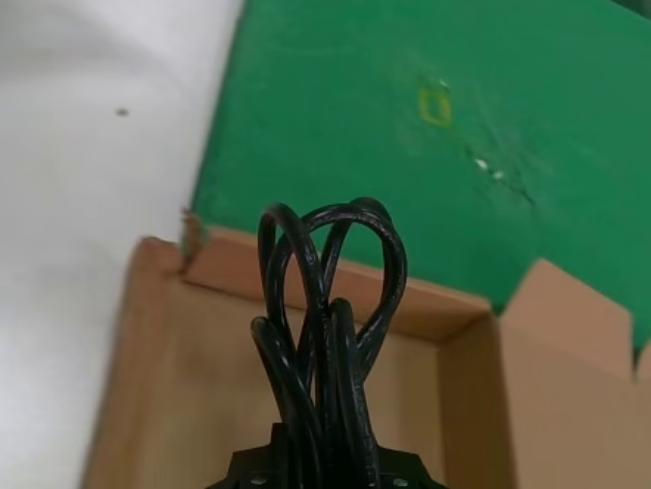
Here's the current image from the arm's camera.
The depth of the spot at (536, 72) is 58.7 centimeters.
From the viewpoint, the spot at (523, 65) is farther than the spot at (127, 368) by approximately 32.3 centimeters.
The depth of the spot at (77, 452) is 26.6 centimeters.
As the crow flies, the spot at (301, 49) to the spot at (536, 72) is 26.7 centimeters.
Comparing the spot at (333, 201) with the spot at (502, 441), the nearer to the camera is the spot at (502, 441).
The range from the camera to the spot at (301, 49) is 45.2 centimeters.
